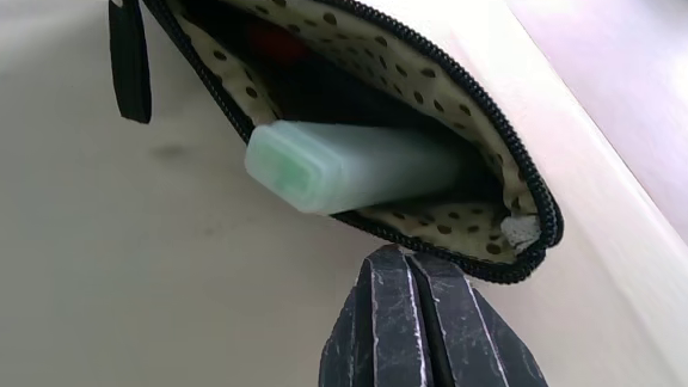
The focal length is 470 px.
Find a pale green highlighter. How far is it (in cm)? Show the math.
Location: (350, 165)
Edge pixels: (353, 209), (358, 126)
Size in the image = √((358 - 353)² + (209 - 126)²) = 83 px
Physical size ≈ 2.4 cm
Depth = focal length × physical size / size in the image = 470 × 2.4 / 83 = 13.6 cm
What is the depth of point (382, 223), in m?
0.132
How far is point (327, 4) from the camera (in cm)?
11.4
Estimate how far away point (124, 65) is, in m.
0.153
